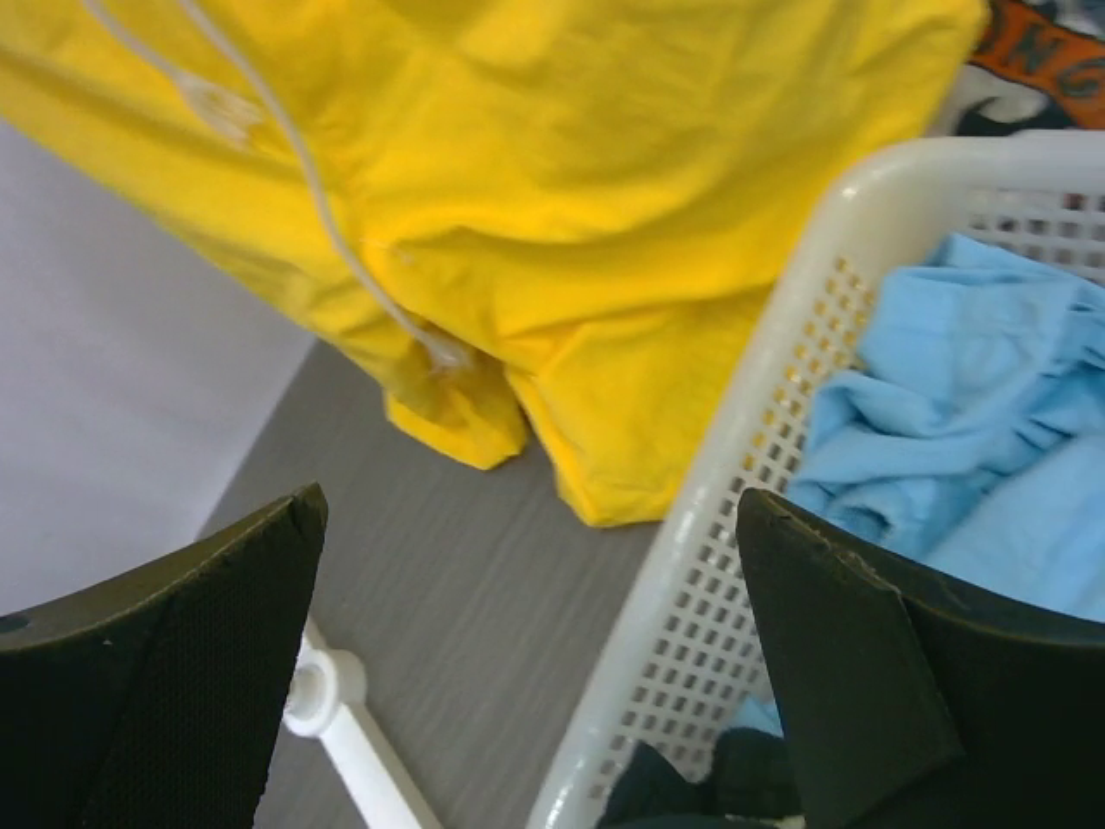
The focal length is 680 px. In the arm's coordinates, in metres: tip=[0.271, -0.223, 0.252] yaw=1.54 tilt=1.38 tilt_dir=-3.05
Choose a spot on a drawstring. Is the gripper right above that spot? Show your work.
Drawstring: pixel (228, 113)
Going straight down, the gripper lands at: (812, 635)
Gap right in the picture ~ -0.141 m
Gap up in the picture ~ 0.194 m
Picture right, in the arm's axes = (cos(yaw), sin(yaw)) = (cos(1.54), sin(1.54)) = (0.031, 1.000)
Picture up, in the arm's axes = (-sin(yaw), cos(yaw)) = (-1.000, 0.031)
Move = gap right * picture right + gap up * picture up = -0.141 * (0.031, 1.000) + 0.194 * (-1.000, 0.031) = (-0.198, -0.135) m
Target = tip + move = (0.271, -0.223) + (-0.198, -0.135) = (0.073, -0.358) m
Distance to move = sqrt((-0.198)**2 + (-0.135)**2) = 0.240 m
Lined up (within 0.02 m)? 0.240 >= 0.02, so no
